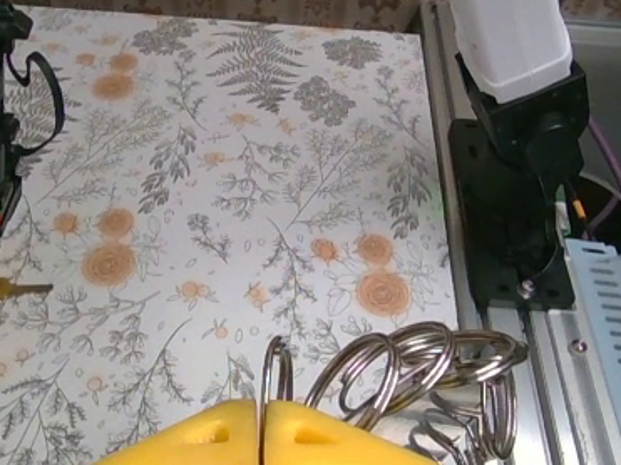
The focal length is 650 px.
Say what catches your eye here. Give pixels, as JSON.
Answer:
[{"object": "keyring", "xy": [431, 370]}]

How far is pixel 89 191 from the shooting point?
522 mm

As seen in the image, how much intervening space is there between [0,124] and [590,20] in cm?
65.2

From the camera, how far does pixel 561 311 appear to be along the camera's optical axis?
0.49 meters

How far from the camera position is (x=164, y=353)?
435mm

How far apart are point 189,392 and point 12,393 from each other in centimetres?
11.3

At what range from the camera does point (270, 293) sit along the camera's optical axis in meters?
0.47

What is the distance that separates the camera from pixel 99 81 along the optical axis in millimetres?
618

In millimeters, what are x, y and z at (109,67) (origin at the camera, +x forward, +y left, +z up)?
(633, 202, 166)

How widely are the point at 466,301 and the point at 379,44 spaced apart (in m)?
0.33

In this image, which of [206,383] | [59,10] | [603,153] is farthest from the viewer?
[59,10]

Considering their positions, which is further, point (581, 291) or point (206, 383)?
point (581, 291)

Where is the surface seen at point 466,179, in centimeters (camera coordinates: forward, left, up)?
(53.9, -12.4, 4.3)

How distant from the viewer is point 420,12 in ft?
2.43

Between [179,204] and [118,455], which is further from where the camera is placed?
[179,204]

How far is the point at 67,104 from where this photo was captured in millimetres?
591

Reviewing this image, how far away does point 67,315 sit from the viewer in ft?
1.46

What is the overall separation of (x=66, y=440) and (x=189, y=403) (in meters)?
0.08
